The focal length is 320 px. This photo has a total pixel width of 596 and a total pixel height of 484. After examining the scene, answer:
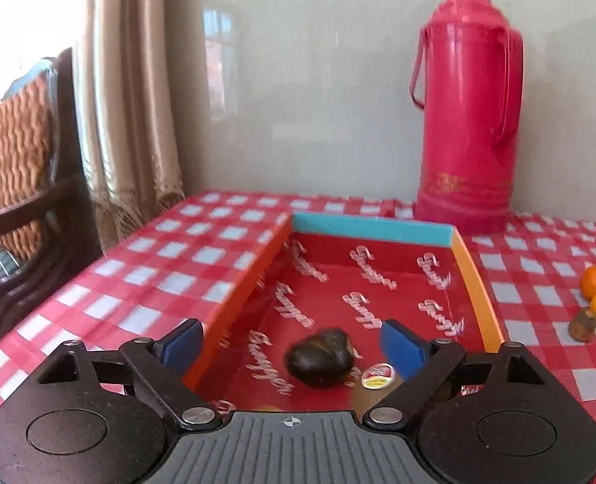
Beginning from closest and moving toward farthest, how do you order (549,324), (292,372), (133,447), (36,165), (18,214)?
(133,447), (292,372), (549,324), (18,214), (36,165)

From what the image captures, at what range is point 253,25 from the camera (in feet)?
1.583

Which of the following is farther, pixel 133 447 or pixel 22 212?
pixel 22 212

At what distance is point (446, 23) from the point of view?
0.972 feet

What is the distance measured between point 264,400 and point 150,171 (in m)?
0.534

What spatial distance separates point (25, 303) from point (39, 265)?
3.89 inches

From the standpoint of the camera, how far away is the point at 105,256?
1.194 feet

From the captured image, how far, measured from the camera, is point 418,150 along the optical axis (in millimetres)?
500

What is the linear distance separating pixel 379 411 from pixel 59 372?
0.089 m

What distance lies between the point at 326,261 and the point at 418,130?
314mm

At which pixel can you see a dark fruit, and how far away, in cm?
(320,364), 17.9 cm

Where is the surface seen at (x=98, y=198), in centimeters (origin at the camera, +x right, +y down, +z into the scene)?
(-38.9, -8.7, 53.1)

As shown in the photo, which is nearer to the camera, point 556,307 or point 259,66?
point 556,307

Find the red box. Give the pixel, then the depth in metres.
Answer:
[372, 229], 0.305 metres

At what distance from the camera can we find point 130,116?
1.662 ft

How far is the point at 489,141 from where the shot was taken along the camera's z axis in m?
0.331

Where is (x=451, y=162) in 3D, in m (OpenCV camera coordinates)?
(0.200, -0.104, 0.372)

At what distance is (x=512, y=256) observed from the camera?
337 mm

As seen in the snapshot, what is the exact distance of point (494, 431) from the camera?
0.157 ft
